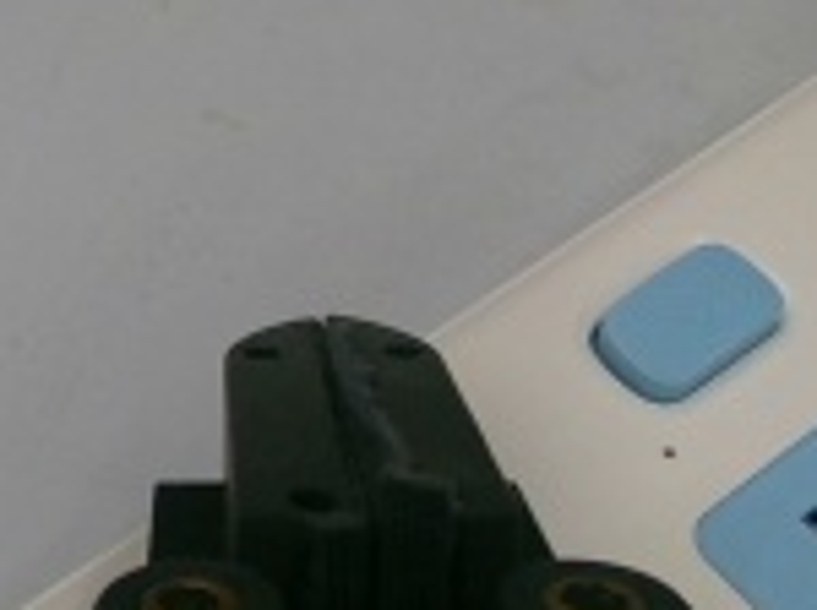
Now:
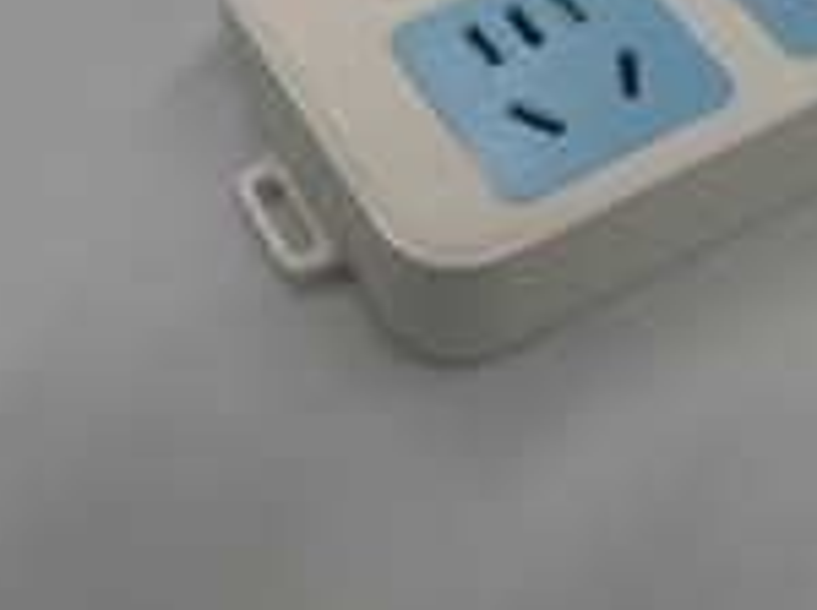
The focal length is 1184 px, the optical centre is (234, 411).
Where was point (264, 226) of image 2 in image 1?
out of view
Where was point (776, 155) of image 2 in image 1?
out of view
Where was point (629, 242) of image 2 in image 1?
out of view
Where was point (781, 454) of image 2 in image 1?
out of view
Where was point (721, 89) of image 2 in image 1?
out of view
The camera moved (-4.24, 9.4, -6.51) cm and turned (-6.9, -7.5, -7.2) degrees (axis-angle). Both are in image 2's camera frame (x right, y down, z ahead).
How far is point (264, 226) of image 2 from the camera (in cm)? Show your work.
In image 1: out of view, so can't triangulate
Estimated depth ≈ 18.2 cm
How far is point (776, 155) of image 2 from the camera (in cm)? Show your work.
In image 1: out of view, so can't triangulate
Estimated depth ≈ 15.6 cm
